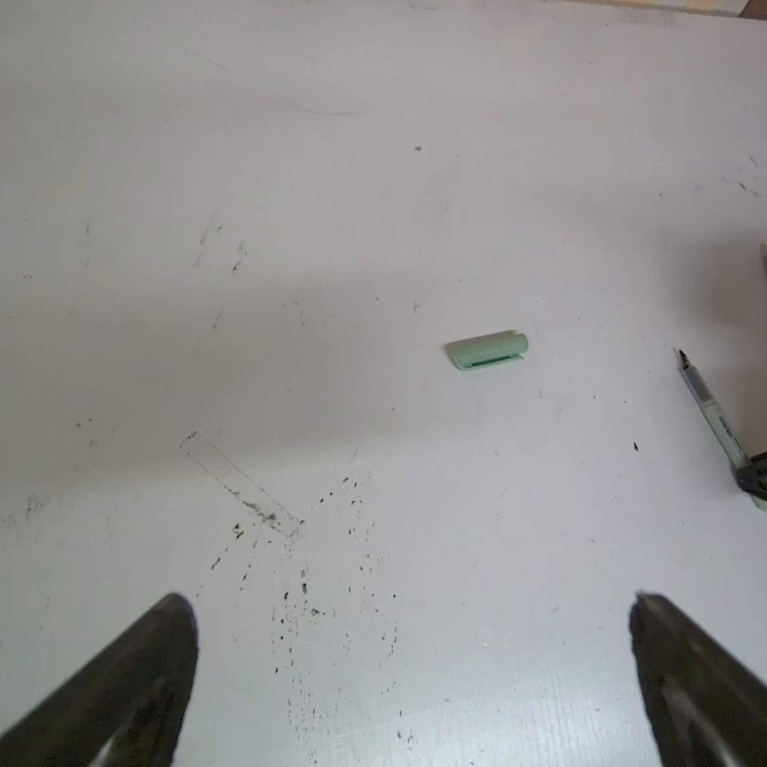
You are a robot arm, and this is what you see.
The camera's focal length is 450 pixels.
How much distance separates the camera from the green cap at pixel (487, 351)?
Options: 32 cm | 15 cm
32 cm
